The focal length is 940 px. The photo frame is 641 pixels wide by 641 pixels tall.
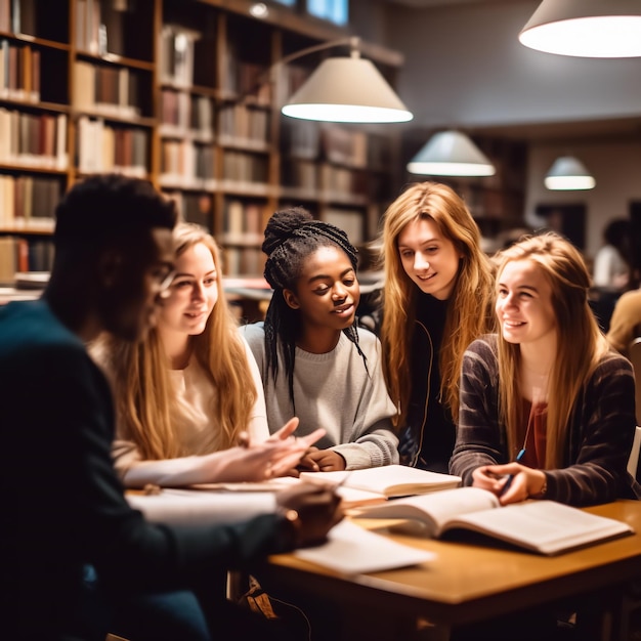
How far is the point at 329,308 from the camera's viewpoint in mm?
2387

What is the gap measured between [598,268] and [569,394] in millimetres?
6297

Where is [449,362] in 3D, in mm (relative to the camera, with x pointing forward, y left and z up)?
(2641, -361, -119)

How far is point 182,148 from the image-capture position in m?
6.36

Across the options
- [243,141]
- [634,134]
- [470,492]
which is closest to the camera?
[470,492]

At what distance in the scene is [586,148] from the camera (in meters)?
8.59

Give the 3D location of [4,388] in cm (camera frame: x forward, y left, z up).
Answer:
(131, 44, -9)

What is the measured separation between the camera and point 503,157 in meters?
8.82

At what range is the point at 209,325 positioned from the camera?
2.17 meters

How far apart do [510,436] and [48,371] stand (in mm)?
1155

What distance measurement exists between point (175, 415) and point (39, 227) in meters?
3.65

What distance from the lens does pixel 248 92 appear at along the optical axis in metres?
6.62

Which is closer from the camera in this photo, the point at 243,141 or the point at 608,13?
the point at 608,13

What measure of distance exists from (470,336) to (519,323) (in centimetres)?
58

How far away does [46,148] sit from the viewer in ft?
17.6

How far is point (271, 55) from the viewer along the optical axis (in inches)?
282

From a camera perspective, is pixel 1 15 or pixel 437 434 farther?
pixel 1 15

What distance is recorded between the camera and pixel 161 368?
2029 millimetres

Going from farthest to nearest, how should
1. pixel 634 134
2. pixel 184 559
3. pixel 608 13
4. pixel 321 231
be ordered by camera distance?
pixel 634 134
pixel 321 231
pixel 608 13
pixel 184 559

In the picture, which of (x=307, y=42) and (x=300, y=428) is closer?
(x=300, y=428)

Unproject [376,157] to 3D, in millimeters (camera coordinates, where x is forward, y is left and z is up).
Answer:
(8484, -504, 1475)

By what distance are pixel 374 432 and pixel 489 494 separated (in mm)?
679

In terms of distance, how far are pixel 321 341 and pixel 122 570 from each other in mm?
1205
